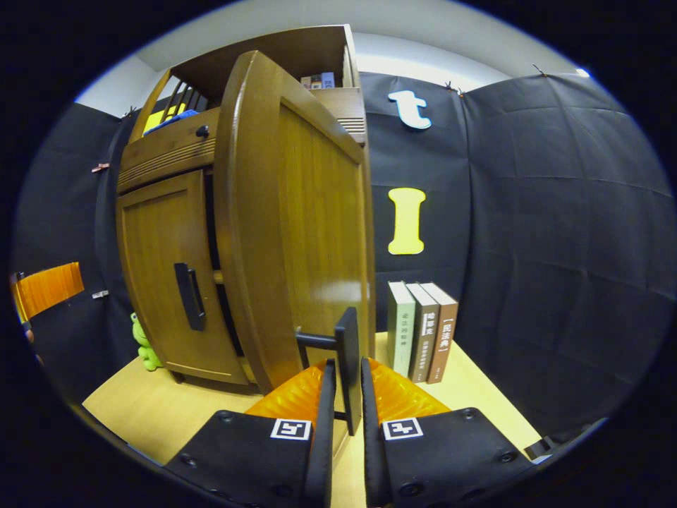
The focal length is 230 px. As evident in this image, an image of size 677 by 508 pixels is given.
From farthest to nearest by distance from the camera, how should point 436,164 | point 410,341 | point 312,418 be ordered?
point 436,164 > point 410,341 > point 312,418

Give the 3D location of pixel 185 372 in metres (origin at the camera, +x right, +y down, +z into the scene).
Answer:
(-0.398, 0.339, 0.406)

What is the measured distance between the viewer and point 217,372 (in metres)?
0.410

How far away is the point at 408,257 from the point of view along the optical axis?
102.5 cm

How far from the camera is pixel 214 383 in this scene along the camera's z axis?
49.2 cm

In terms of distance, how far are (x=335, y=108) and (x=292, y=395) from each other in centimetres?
43.2

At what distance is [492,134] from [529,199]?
43.0cm

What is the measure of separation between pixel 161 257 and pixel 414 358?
2.147ft

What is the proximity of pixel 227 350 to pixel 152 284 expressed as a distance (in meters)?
0.224

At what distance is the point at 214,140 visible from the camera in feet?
1.020

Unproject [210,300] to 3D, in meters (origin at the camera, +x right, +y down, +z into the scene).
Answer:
(-0.240, 0.098, 0.367)

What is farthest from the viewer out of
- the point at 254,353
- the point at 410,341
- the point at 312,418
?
the point at 410,341

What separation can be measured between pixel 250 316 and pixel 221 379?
49.3 centimetres

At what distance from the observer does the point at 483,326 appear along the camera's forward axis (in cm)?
96.4

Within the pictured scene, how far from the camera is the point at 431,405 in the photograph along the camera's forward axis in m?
0.073

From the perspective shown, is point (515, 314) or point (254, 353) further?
point (515, 314)

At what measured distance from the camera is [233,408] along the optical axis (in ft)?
1.332

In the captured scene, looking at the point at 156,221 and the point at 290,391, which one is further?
the point at 156,221

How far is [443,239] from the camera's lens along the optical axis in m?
1.029

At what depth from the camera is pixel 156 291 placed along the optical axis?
13.85 inches

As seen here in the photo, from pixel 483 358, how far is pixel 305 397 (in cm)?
130.5

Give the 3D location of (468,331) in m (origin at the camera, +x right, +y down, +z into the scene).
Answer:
(0.739, 0.501, 1.062)

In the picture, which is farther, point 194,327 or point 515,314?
point 515,314
